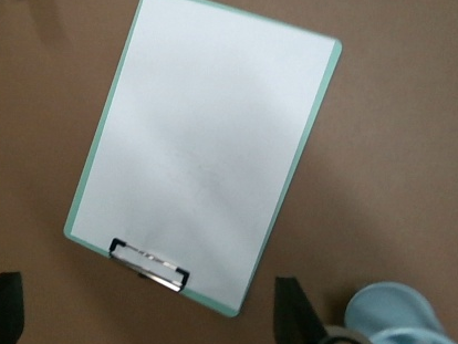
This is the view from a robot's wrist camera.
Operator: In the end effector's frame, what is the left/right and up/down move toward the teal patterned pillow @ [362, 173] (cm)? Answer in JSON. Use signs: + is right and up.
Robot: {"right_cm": null, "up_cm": null}
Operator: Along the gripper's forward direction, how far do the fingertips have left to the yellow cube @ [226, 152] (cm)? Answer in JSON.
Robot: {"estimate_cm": null}
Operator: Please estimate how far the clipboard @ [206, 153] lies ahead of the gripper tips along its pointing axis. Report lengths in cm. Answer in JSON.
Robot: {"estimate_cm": 30.0}
